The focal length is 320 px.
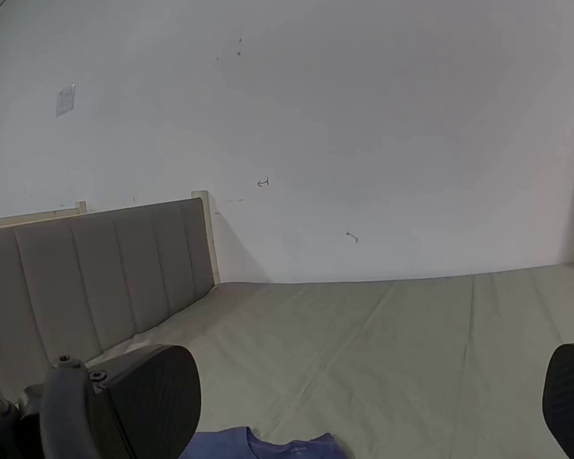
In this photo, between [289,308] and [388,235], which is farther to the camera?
[388,235]

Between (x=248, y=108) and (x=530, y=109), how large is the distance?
1090mm

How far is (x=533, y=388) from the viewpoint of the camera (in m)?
0.389

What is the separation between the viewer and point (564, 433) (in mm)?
54

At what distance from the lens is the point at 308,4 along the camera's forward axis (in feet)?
3.485

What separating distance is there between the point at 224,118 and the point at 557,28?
141.6 cm

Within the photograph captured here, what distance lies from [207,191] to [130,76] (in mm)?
769

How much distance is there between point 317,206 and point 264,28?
764mm

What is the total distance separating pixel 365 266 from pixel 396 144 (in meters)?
0.466

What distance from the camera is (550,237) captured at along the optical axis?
35.53 inches

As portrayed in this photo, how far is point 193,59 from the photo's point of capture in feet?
4.182

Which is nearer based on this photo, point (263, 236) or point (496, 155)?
point (496, 155)

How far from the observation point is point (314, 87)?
3.651 ft

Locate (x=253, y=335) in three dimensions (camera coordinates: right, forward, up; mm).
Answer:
(-98, 834, -280)

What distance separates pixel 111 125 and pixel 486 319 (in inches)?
71.59

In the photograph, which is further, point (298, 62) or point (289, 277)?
point (289, 277)

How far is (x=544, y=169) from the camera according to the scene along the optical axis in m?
0.869

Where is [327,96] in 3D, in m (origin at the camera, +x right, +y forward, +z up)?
(0.135, 1.102, 0.488)

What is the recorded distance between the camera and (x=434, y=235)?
3.463 feet

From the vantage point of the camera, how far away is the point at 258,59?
1.170 m

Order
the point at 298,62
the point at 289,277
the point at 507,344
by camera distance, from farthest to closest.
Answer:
the point at 289,277 → the point at 298,62 → the point at 507,344

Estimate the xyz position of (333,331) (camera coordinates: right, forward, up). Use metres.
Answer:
(0.110, 0.792, -0.262)

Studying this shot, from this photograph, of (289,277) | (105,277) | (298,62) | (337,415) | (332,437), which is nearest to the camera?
(332,437)
